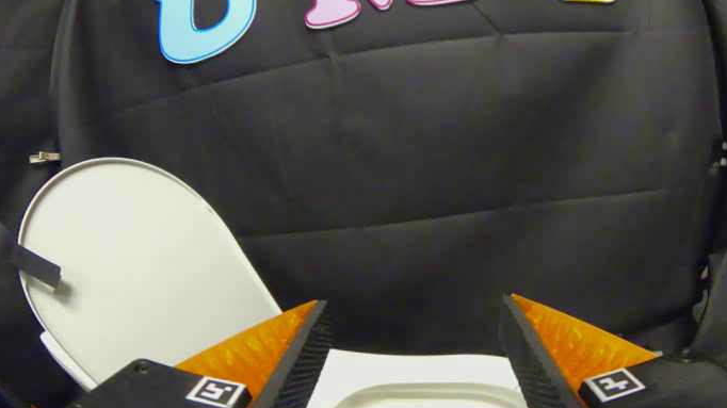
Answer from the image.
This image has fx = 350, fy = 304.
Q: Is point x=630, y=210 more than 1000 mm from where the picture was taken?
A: no
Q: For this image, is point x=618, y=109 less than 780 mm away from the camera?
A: yes
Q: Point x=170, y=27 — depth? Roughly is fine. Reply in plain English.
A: About 685 mm.
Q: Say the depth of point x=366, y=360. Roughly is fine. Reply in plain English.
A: The camera is 483 mm from point x=366, y=360.
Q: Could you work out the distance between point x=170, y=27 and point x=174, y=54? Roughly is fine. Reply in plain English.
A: Close to 97 mm.
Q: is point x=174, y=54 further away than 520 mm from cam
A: yes
